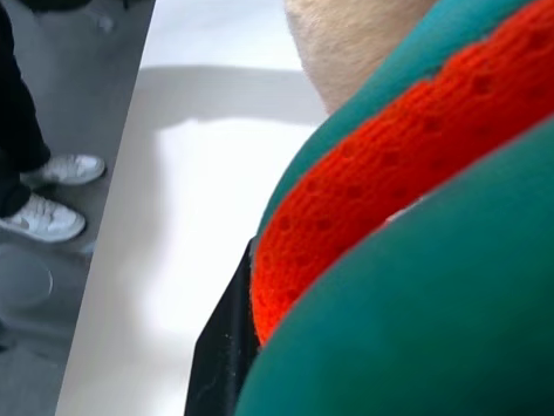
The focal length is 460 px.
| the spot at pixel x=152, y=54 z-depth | 17.4 inches |
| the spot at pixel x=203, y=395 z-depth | 2.7 inches |
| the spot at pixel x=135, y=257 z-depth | 11.9 inches |
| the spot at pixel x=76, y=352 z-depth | 10.5 inches |
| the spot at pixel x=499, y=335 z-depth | 2.2 inches |
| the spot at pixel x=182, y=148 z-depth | 14.2 inches |
